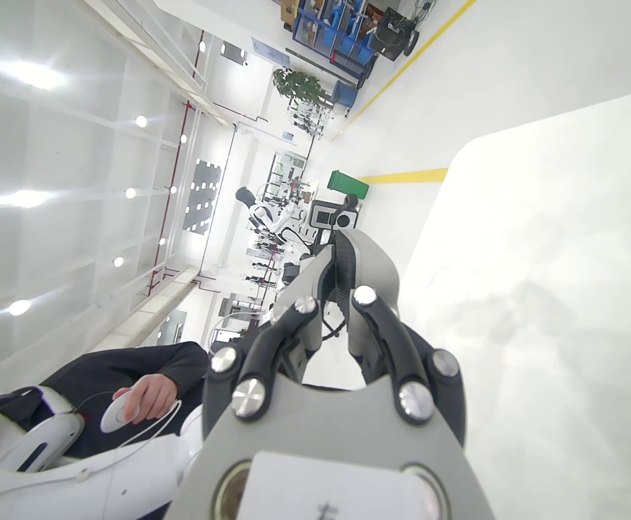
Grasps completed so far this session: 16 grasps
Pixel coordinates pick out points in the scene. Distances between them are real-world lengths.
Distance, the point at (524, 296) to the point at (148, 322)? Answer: 7.73m
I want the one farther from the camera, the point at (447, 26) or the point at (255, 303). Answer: the point at (255, 303)
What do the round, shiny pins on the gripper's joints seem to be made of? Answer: Metal
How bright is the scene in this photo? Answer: Brightly lit
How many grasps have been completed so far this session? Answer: 16 grasps
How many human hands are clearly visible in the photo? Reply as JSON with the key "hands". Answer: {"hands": 1}
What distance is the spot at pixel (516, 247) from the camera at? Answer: 0.30m
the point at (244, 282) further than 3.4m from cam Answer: yep
